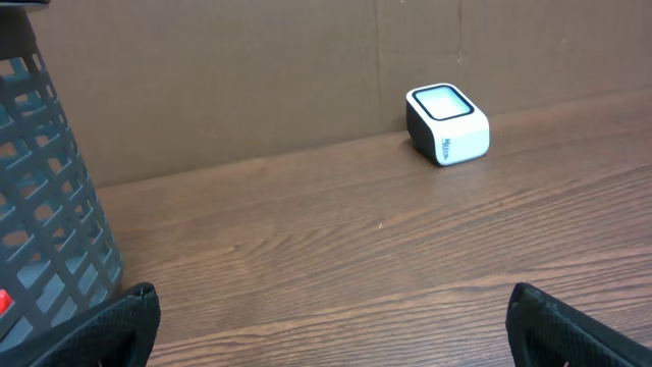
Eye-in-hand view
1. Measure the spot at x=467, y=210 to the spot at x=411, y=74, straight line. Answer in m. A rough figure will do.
0.30
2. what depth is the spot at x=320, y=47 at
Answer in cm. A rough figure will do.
56
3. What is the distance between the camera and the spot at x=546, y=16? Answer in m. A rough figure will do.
0.57
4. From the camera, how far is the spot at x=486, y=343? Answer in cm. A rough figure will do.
25
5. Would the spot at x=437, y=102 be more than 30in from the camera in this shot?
No
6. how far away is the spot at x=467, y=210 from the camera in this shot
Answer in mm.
395
